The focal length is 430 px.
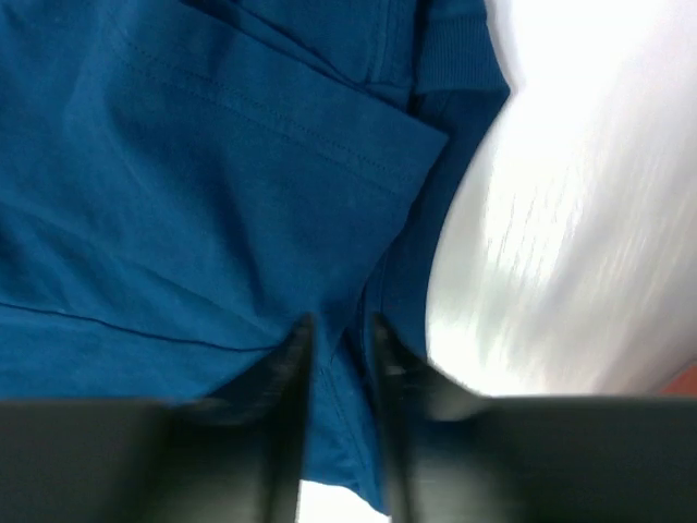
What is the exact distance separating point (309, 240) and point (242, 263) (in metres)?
0.028

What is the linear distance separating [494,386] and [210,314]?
4.87 inches

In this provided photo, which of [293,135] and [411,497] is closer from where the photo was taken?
[411,497]

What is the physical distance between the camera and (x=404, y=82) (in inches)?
5.50

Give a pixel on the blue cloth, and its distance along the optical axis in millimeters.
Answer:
(196, 196), 154 millimeters

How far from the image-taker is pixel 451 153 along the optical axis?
14.7cm

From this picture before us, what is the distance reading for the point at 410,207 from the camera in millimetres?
154

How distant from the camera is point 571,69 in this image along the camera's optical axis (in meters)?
0.134

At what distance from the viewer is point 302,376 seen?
0.109 m

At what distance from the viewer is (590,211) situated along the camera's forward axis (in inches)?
5.71

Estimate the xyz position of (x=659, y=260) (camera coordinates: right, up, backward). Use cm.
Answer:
(10.8, 0.1, -14.5)

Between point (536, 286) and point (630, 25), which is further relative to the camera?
point (536, 286)

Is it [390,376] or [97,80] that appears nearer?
[390,376]

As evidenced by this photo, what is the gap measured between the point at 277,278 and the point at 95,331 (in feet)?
0.366

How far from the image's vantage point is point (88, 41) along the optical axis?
151mm

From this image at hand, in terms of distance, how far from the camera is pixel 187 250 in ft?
0.539

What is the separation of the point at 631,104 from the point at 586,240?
45 mm

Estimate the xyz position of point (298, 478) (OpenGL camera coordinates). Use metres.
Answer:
(-0.012, -0.054, -0.105)
